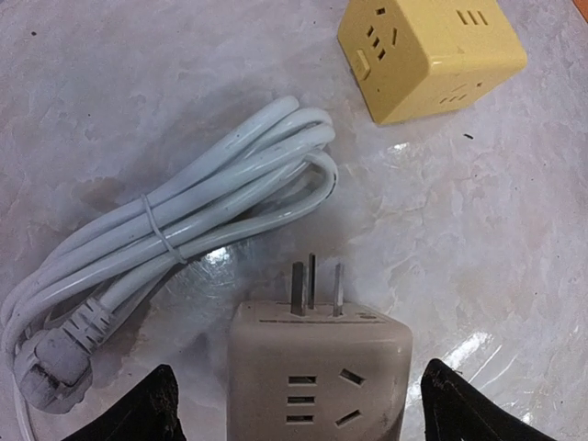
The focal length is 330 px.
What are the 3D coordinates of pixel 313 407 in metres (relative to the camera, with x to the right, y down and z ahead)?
(0.005, 0.053, 0.082)

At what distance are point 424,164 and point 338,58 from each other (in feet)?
0.23

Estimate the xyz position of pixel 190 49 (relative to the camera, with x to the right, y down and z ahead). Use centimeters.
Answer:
(-5.4, -8.9, 14.6)

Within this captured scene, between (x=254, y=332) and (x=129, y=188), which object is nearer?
(x=254, y=332)

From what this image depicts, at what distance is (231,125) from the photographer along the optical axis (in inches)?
5.71

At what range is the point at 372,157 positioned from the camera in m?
0.15

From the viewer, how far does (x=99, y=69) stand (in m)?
0.14

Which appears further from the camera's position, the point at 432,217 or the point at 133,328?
the point at 432,217

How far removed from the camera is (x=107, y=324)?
0.10 m

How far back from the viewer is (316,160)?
130 mm

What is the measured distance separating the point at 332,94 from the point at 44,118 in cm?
15.6

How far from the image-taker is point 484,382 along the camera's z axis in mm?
148

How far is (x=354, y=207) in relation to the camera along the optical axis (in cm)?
14.8

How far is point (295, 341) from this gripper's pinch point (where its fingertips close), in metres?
0.02

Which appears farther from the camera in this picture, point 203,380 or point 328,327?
point 203,380

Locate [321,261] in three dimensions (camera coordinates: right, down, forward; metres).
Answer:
(0.012, 0.018, 0.144)

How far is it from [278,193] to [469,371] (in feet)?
0.46

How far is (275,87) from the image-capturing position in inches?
5.87

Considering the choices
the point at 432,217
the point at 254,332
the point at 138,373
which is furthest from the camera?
the point at 432,217

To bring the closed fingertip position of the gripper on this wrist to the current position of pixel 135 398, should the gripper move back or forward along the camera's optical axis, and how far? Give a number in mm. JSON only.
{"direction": "back", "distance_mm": 24}

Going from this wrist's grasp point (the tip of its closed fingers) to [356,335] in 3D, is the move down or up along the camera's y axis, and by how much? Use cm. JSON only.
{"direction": "up", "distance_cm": 1.8}

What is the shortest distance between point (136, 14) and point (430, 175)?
18.6cm

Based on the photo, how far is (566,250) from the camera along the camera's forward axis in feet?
0.53

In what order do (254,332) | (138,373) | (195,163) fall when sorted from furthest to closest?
(138,373)
(195,163)
(254,332)

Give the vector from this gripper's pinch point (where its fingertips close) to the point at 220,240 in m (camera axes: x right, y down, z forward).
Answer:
(-0.030, -0.043, 0.030)

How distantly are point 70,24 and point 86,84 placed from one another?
0.178ft

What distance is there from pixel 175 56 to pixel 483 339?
0.731ft
